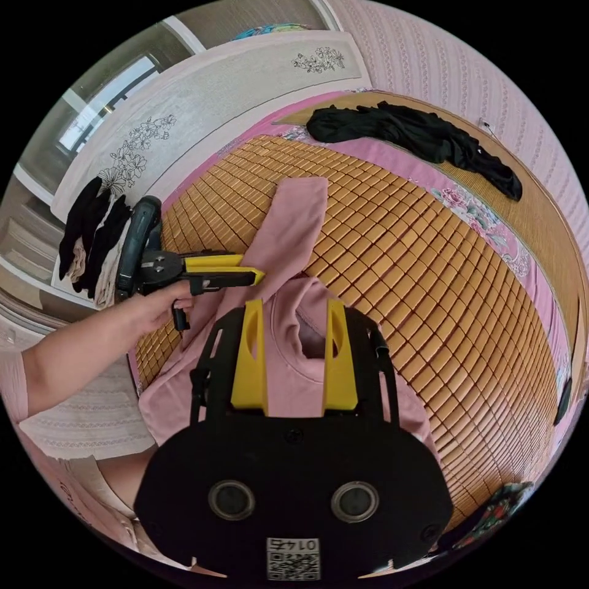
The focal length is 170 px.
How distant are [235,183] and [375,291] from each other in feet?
1.502

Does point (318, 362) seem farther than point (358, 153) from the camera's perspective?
No

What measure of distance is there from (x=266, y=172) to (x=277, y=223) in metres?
0.210

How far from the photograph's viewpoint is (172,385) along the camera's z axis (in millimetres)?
281

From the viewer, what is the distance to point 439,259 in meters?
0.202

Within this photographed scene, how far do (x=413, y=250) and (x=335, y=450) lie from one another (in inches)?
10.86

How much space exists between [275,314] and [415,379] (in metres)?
0.213

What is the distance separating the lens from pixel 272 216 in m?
0.306

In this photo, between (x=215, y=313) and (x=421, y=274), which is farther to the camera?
(x=215, y=313)

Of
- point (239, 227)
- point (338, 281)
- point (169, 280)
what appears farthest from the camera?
point (239, 227)

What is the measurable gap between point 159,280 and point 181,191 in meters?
0.573

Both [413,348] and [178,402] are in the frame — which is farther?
[178,402]

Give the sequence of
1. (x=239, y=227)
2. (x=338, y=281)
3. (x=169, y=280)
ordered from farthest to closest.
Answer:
(x=239, y=227)
(x=338, y=281)
(x=169, y=280)

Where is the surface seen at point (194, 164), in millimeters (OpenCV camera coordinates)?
(-366, -495, 443)

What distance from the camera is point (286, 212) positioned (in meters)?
0.302

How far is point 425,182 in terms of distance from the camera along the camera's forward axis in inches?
9.34

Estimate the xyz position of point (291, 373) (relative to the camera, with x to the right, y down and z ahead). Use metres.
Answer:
(-0.005, 0.100, 0.223)

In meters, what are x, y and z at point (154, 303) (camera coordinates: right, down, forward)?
(-0.175, 0.003, 0.170)

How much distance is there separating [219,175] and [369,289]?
582 millimetres

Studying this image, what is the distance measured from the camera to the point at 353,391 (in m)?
0.062

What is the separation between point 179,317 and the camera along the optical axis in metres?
0.215

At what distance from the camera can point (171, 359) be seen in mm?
300

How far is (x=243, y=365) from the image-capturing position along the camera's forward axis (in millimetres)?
73
